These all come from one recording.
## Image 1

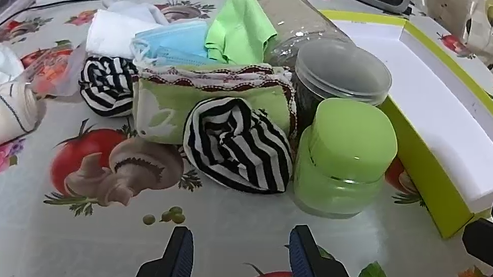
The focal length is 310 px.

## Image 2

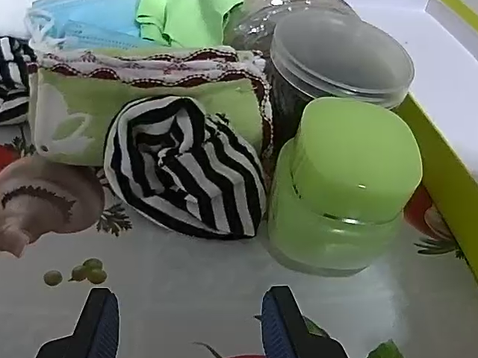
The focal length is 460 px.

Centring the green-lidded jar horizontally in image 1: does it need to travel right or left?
left
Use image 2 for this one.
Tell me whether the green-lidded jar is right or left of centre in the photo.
right
